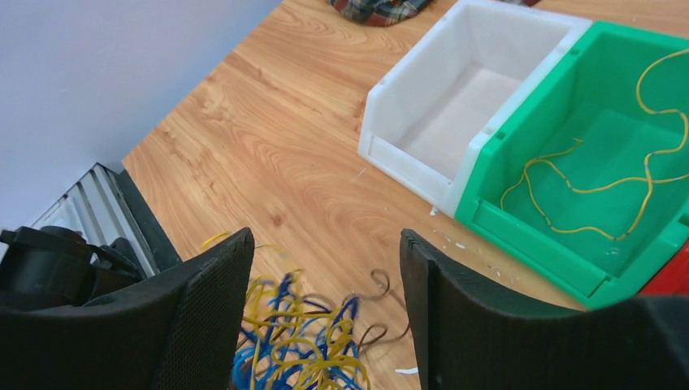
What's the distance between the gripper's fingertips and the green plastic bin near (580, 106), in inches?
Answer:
11.7 inches
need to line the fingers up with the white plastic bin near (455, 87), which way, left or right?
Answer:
right
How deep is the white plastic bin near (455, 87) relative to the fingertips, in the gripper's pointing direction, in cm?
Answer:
25.7 centimeters
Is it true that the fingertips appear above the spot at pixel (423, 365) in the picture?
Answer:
yes
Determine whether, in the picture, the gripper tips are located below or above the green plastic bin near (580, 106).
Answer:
below
